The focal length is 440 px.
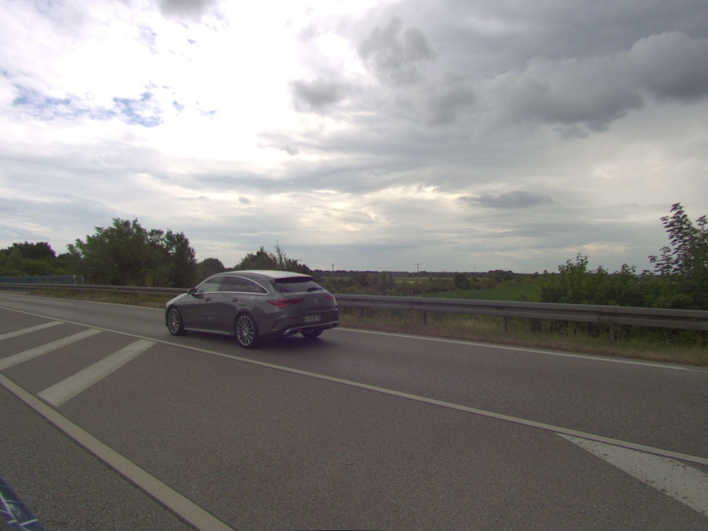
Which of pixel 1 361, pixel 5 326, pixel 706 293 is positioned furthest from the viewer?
pixel 5 326

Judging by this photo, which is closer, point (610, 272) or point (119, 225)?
point (610, 272)

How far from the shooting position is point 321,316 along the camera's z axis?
6.81 m

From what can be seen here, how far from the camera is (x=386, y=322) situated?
23.2 feet

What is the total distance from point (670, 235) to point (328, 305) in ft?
25.9

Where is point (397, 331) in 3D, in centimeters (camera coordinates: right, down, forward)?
(71, 107, 737)

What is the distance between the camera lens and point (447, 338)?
9.07 metres

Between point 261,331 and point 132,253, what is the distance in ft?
80.5

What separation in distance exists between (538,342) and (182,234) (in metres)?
29.7

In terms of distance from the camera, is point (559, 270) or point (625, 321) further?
point (559, 270)

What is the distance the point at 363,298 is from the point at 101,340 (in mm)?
6249

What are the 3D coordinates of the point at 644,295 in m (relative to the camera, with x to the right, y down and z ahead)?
(6.37, 0.64, 9.86)

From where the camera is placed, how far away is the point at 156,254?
28805 mm

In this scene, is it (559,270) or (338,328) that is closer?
(338,328)

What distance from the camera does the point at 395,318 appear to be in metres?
7.26

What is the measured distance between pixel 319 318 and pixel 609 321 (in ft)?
16.7

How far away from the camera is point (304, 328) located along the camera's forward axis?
7.10m

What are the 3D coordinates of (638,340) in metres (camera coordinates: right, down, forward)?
(4.89, 1.26, 7.74)

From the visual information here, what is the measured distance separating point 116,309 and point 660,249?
18.3 meters

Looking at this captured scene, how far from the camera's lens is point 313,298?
7020 millimetres

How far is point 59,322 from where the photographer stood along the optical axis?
43.3ft

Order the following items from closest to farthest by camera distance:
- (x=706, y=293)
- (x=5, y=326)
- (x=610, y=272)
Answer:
1. (x=706, y=293)
2. (x=610, y=272)
3. (x=5, y=326)

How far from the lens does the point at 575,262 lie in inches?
374
